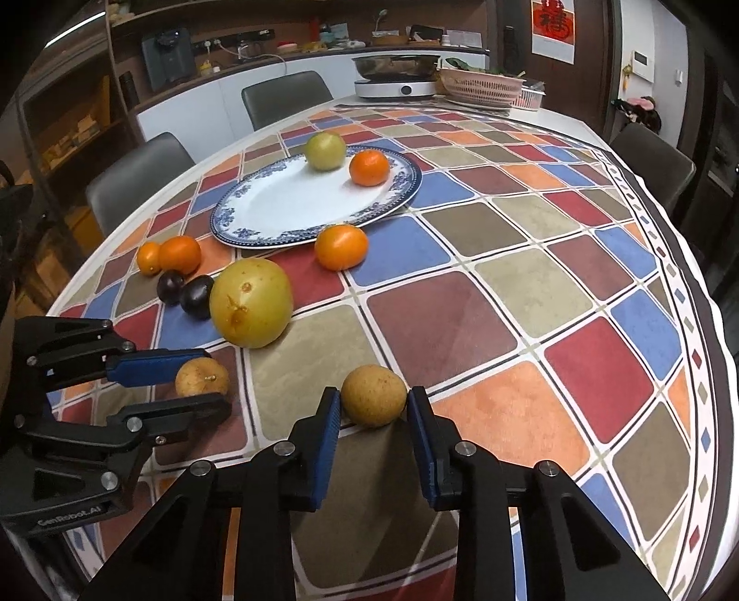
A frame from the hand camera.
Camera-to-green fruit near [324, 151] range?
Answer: about 10.8 inches
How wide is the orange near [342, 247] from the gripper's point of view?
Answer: about 1.4 inches
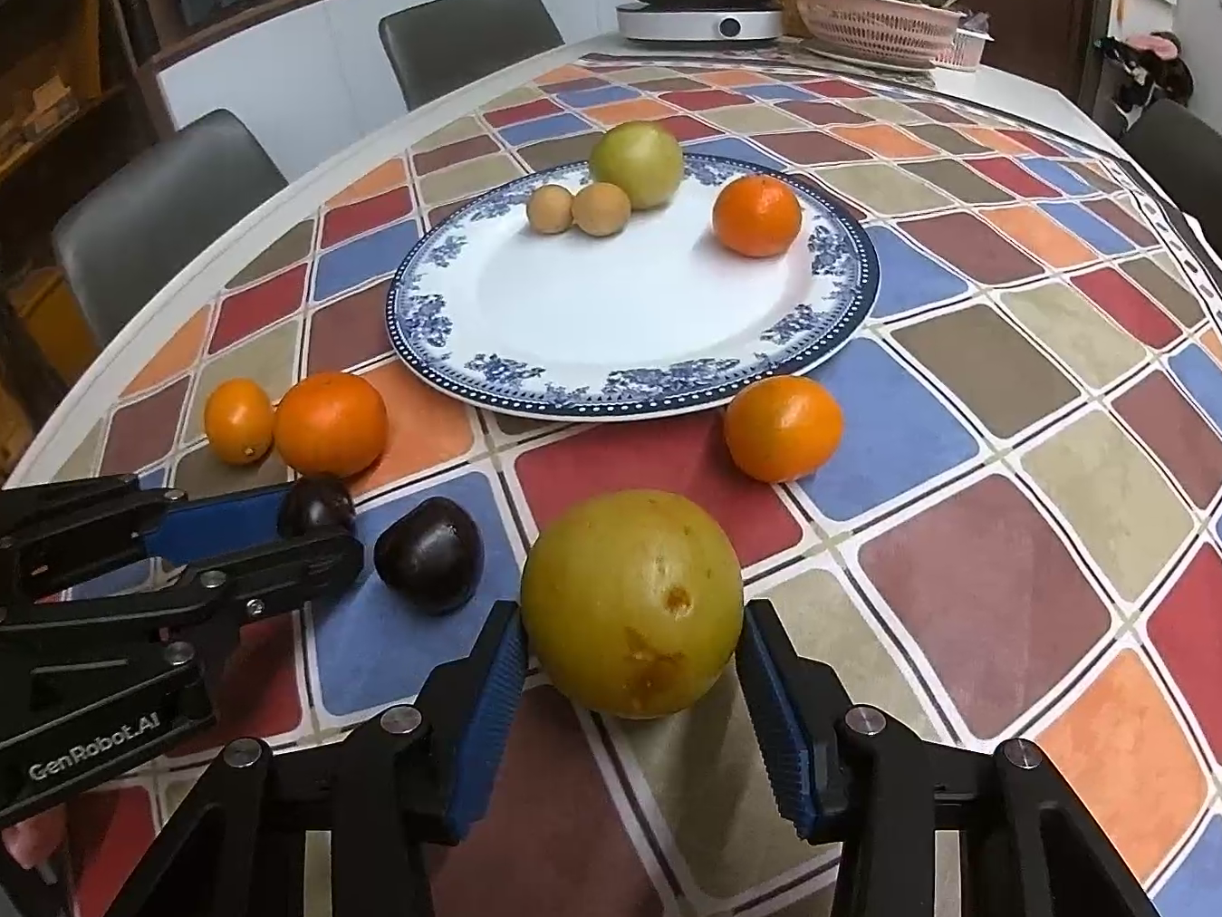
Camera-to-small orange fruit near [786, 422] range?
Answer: about 5.9 inches
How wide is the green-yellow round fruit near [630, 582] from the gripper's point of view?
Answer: about 1.7 inches
